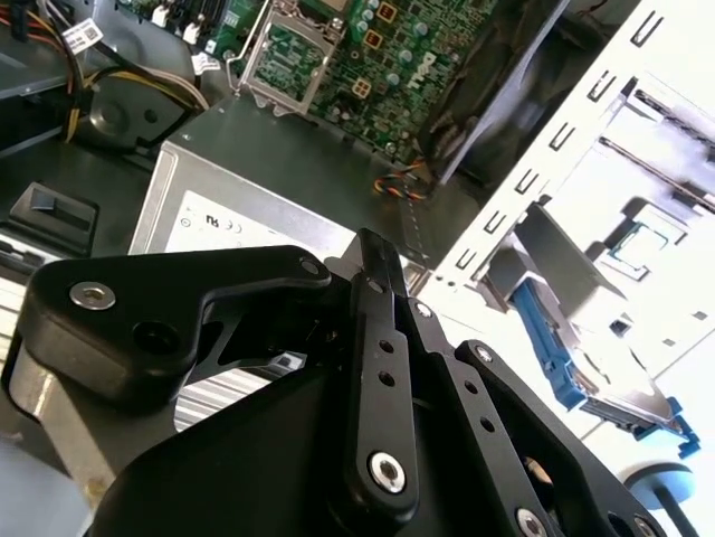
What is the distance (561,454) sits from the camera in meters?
0.088

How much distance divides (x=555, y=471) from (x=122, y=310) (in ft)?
0.283

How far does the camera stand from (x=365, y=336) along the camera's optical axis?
0.301 feet

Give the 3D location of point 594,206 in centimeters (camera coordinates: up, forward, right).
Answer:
(5.2, 37.2, 20.2)

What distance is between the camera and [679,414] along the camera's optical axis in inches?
12.67

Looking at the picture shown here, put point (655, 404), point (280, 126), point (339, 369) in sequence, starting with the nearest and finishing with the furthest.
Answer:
point (339, 369)
point (280, 126)
point (655, 404)

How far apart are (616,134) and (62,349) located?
0.385 m

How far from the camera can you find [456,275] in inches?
8.44

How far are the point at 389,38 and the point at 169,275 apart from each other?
27.4 cm

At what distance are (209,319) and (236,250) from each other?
22 millimetres

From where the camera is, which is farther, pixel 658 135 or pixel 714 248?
pixel 714 248

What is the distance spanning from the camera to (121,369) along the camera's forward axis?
63 mm

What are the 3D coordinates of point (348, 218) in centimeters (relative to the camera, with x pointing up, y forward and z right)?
(2.5, 22.8, -0.5)

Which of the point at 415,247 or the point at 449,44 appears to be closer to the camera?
the point at 415,247

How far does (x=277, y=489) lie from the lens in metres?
0.060

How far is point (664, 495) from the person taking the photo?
6.558ft

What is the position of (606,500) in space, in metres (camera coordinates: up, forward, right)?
(-0.042, 0.078, 0.045)

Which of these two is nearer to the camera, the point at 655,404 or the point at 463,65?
the point at 463,65

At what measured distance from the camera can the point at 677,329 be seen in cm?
45.2

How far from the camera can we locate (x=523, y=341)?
460 millimetres

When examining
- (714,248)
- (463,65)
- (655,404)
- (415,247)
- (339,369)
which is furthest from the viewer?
(714,248)

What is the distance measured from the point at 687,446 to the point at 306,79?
0.370 metres

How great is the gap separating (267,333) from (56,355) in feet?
0.153
